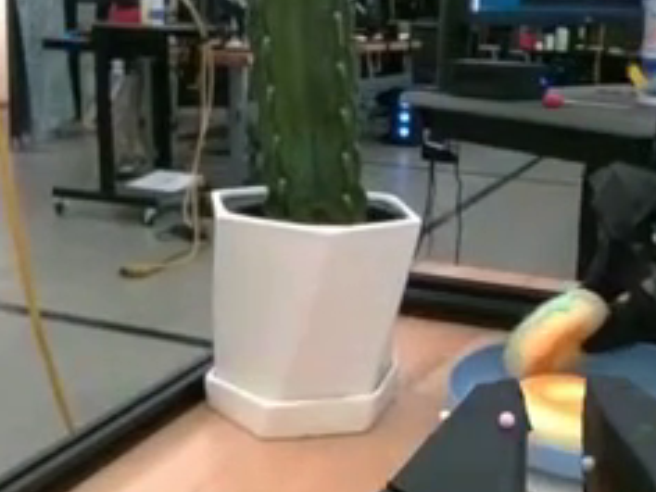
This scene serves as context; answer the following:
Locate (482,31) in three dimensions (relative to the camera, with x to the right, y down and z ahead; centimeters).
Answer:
(23.0, -31.8, 131.7)

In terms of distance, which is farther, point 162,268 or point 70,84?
point 70,84

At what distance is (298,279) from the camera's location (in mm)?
550

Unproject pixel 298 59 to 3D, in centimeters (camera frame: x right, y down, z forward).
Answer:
(-1.6, -11.5, 56.1)

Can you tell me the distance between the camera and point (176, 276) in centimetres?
365.3

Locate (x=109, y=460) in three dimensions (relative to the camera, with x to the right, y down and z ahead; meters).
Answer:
(-0.126, 0.126, 0.555)

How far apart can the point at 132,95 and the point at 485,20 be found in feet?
12.182

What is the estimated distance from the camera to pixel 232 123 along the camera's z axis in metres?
4.969

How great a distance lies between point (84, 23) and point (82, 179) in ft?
2.903

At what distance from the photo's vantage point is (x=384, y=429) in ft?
1.956

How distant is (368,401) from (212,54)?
13.630 feet

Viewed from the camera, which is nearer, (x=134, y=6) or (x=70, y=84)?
(x=134, y=6)

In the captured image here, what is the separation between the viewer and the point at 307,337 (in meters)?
0.563

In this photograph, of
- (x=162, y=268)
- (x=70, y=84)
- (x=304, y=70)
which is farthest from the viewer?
(x=70, y=84)

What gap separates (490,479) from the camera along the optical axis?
75 millimetres

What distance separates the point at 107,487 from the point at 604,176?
1.231 feet

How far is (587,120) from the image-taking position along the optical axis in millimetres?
1160

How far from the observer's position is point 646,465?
7.6cm

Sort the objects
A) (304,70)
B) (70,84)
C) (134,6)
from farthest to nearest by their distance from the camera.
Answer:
(70,84)
(134,6)
(304,70)

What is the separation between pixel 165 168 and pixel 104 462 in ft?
14.145

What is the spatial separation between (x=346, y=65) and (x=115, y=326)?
2.612 meters

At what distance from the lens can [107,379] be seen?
2.712m
